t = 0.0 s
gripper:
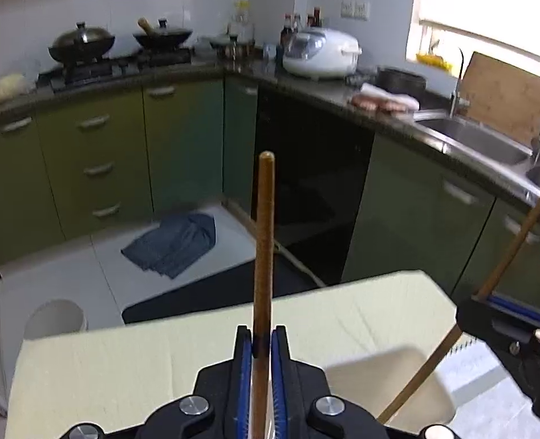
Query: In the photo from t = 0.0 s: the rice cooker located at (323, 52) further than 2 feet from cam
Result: yes
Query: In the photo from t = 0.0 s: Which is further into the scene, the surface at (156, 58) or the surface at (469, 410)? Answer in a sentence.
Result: The more distant is the surface at (156, 58).
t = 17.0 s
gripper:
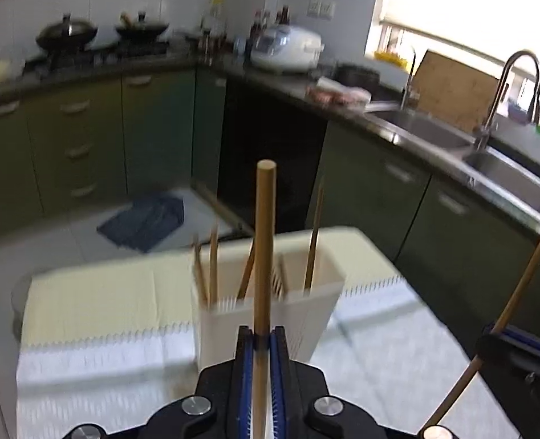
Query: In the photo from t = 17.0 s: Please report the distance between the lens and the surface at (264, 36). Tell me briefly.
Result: Looks like 4.7 feet.
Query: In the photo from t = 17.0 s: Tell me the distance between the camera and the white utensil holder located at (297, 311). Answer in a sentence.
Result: It's roughly 1.0 feet from the lens.
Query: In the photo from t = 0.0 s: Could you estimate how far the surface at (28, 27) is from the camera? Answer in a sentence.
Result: That's 4.2 feet.
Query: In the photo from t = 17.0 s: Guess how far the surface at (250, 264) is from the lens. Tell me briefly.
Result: Somewhere near 1.1 feet.
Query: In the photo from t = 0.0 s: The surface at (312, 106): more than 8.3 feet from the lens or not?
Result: no
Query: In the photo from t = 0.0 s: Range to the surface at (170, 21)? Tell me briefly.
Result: Roughly 5.7 feet from the viewpoint.
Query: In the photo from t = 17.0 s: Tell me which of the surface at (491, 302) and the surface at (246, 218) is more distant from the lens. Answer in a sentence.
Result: The surface at (246, 218) is the more distant one.
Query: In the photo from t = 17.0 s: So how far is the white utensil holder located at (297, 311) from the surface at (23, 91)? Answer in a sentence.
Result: That's roughly 4.9 feet.
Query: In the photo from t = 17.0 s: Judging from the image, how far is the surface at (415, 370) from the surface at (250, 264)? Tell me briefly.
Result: Just about 0.9 feet.
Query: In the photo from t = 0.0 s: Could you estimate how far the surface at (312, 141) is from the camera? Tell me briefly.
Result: Approximately 3.9 feet.
